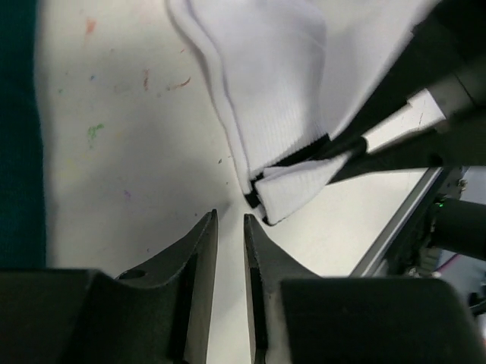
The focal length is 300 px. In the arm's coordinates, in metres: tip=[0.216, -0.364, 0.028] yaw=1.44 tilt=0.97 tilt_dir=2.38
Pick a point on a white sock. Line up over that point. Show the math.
White sock: pixel (273, 91)
Where the gripper would land: (211, 212)
Error right in the image ≈ 0.040 m
Error up in the image ≈ 0.067 m
Image right, in the arm's axes = (cos(yaw), sin(yaw)) = (cos(1.44), sin(1.44)) = (0.130, 0.991)
Image up, in the arm's axes = (-sin(yaw), cos(yaw)) = (-0.991, 0.130)
Move = error right * image right + error up * image up = 0.040 * (0.130, 0.991) + 0.067 * (-0.991, 0.130) = (-0.061, 0.048) m
New position = tip + move = (0.216, -0.364) + (-0.061, 0.048) = (0.155, -0.316) m
Distance to move = sqrt((-0.061)^2 + 0.048^2) = 0.078 m
Lined up before moving (within 0.02 m)? 0.078 >= 0.02, so no
